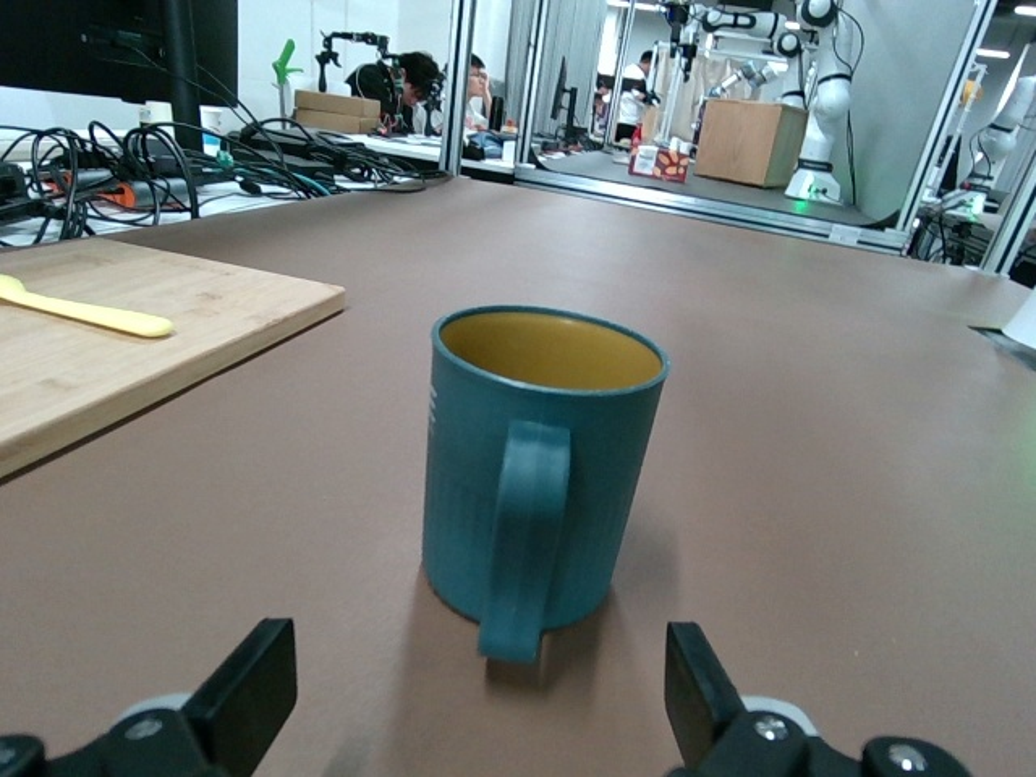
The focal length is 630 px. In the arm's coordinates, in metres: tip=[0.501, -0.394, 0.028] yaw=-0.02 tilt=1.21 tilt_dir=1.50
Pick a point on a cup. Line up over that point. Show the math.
Cup: pixel (541, 470)
Spot straight below the gripper: (470, 732)
Error right in the picture: about 0.011 m
Error up in the picture: about 0.022 m
Picture right, in the arm's axes = (cos(yaw), sin(yaw)) = (cos(-0.02), sin(-0.02)) = (1.000, -0.020)
Picture up, in the arm's axes = (-sin(yaw), cos(yaw)) = (0.020, 1.000)
Move = error right * picture right + error up * picture up = 0.011 * (1.000, -0.020) + 0.022 * (0.020, 1.000) = (0.011, 0.022) m
New position = tip + move = (0.501, -0.394) + (0.011, 0.022) = (0.512, -0.372) m
Distance to move = sqrt(0.011^2 + 0.022^2) = 0.025 m
Lined up to begin with (within 0.02 m)? 0.025 >= 0.02, so no
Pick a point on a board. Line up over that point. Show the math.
Board: pixel (178, 360)
Spot straight below the gripper: (470, 732)
Error right in the picture: about -0.176 m
Error up in the picture: about 0.199 m
Picture right, in the arm's axes = (cos(yaw), sin(yaw)) = (cos(-0.02), sin(-0.02)) = (1.000, -0.020)
Picture up, in the arm's axes = (-sin(yaw), cos(yaw)) = (0.020, 1.000)
Move = error right * picture right + error up * picture up = -0.176 * (1.000, -0.020) + 0.199 * (0.020, 1.000) = (-0.172, 0.203) m
New position = tip + move = (0.501, -0.394) + (-0.172, 0.203) = (0.329, -0.191) m
Distance to move = sqrt((-0.172)^2 + 0.203^2) = 0.266 m
Lined up to begin with (within 0.02 m)? 0.266 >= 0.02, so no
